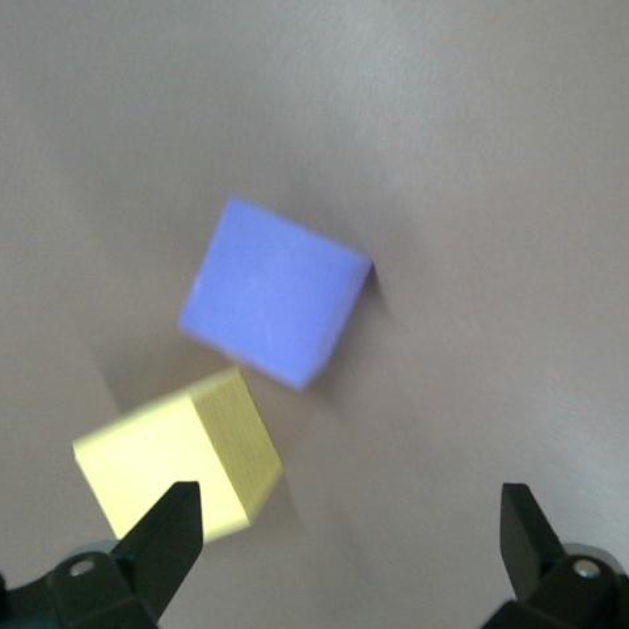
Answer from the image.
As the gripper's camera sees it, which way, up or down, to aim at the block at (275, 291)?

up

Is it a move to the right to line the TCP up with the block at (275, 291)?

no

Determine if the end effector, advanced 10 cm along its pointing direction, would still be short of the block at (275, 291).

no

